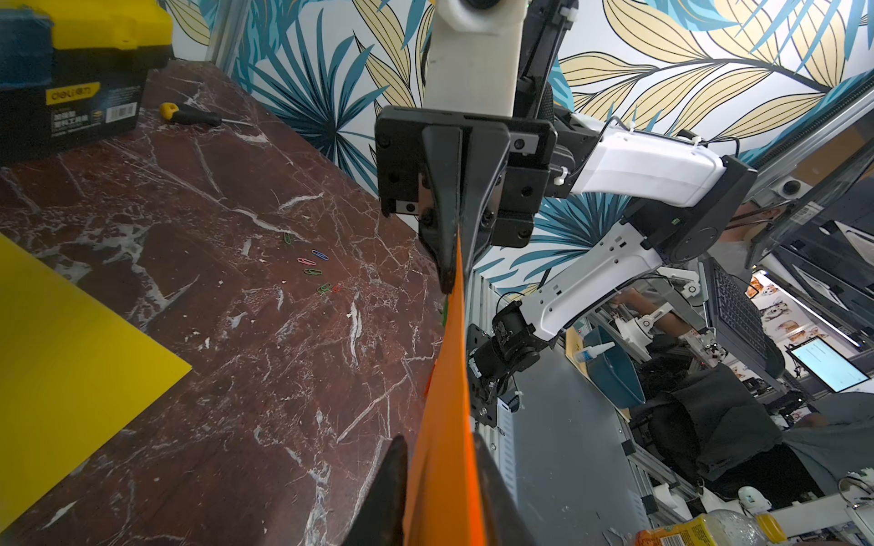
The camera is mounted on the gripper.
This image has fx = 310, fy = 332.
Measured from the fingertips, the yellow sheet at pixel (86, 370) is 13 in away.
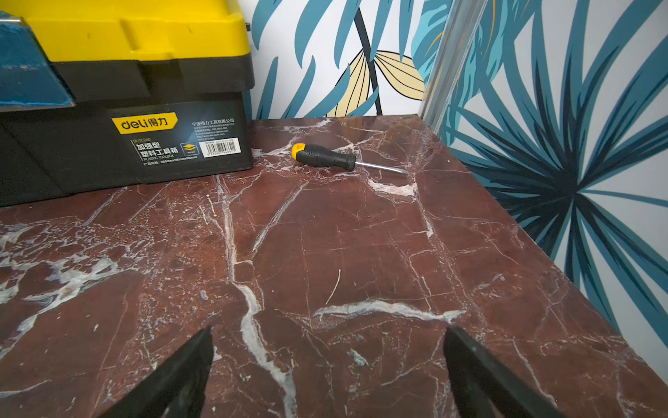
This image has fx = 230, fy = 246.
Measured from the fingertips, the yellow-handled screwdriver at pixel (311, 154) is 10 in away.
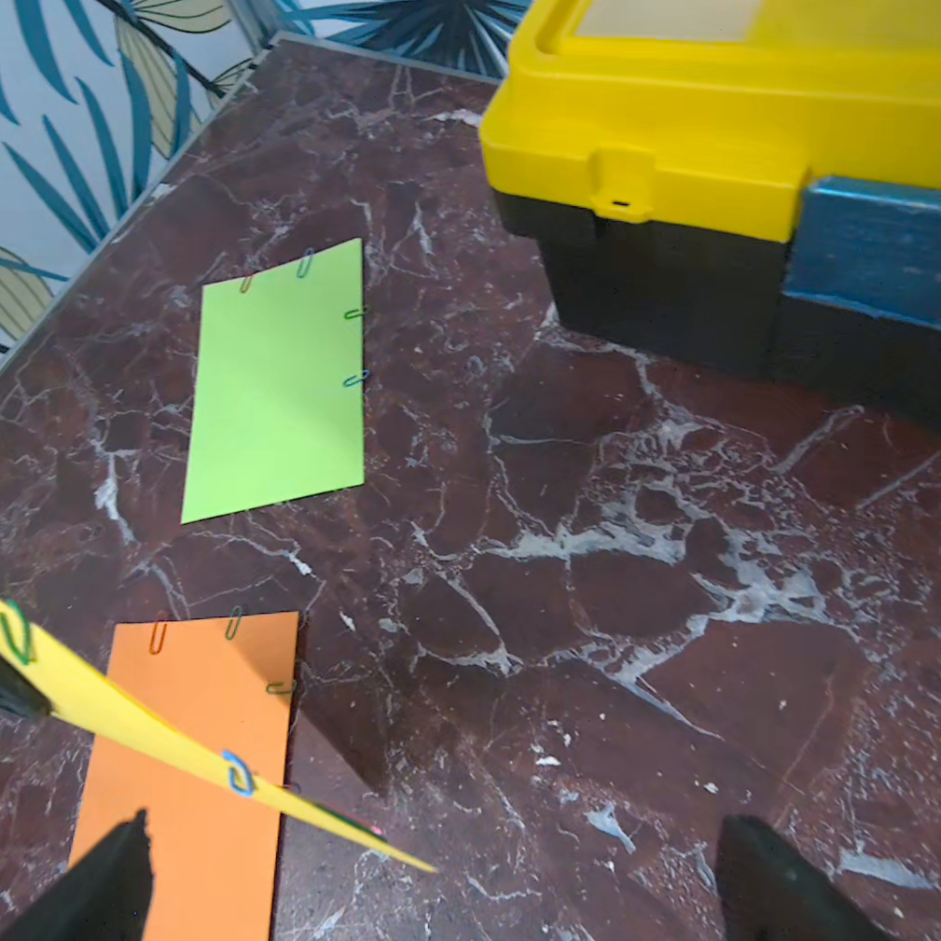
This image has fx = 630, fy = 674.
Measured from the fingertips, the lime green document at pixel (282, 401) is 16 in away.
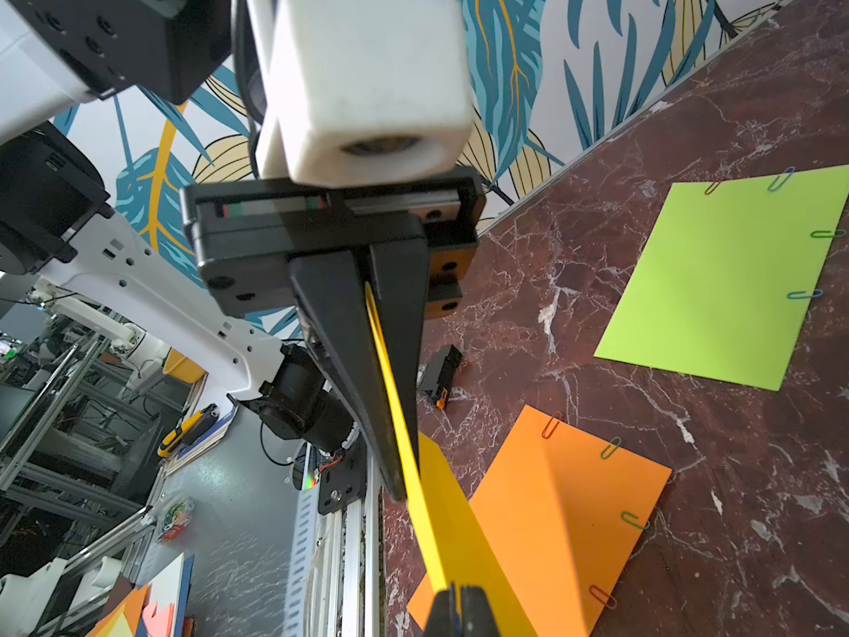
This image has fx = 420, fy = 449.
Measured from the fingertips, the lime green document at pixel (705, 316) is 14 in away.
